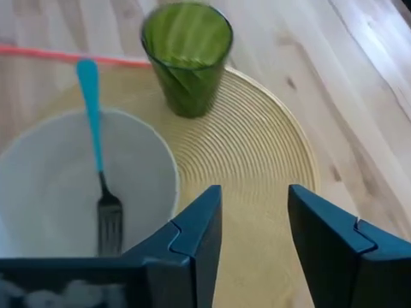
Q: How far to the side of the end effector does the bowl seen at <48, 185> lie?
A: Left by 218 mm.
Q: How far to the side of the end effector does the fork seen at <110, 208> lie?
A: Left by 147 mm.
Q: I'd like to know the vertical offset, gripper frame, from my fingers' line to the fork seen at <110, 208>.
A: Down by 107 mm.
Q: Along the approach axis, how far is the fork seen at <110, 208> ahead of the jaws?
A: 165 mm.
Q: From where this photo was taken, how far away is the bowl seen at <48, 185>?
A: 307 mm.
